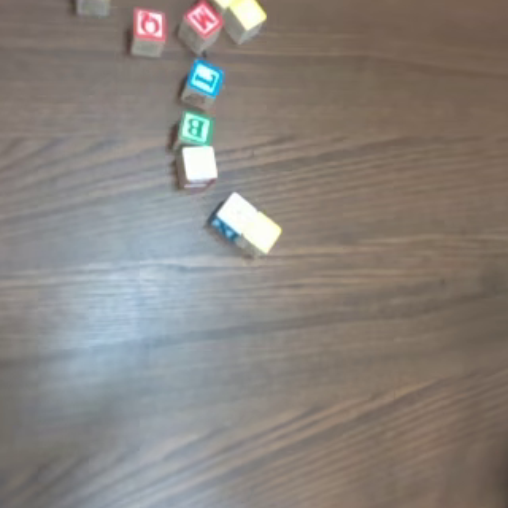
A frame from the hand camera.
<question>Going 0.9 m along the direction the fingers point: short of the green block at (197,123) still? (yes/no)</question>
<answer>No</answer>
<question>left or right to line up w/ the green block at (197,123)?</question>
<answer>My answer: left.</answer>
